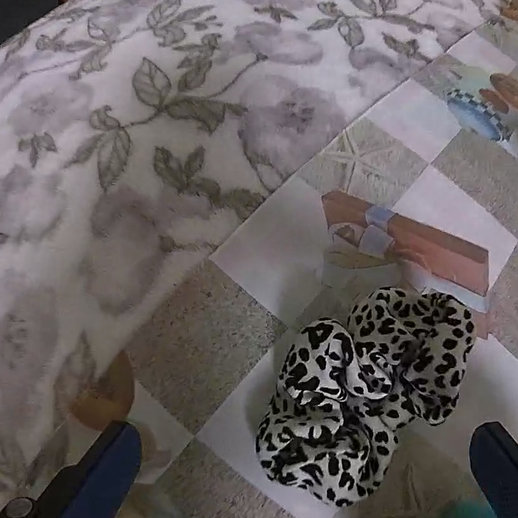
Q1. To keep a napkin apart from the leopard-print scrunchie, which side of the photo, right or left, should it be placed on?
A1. Left

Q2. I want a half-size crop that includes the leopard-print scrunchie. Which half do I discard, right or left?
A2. Left

